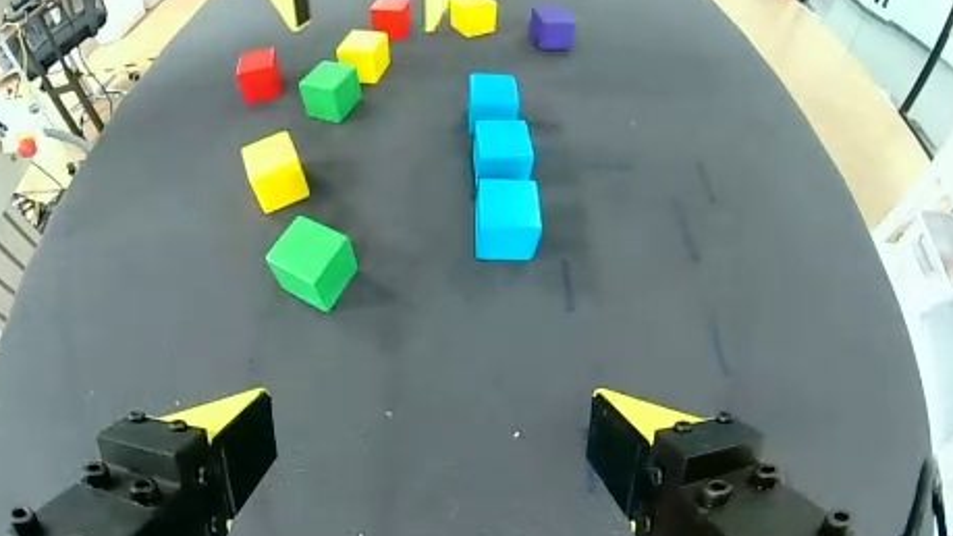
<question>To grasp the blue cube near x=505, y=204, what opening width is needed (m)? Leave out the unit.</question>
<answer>0.031</answer>
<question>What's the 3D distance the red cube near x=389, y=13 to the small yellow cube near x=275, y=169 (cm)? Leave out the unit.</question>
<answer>19.3</answer>
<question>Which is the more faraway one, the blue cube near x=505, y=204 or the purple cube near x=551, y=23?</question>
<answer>purple cube</answer>
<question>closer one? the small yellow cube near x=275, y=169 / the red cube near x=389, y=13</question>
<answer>small yellow cube</answer>
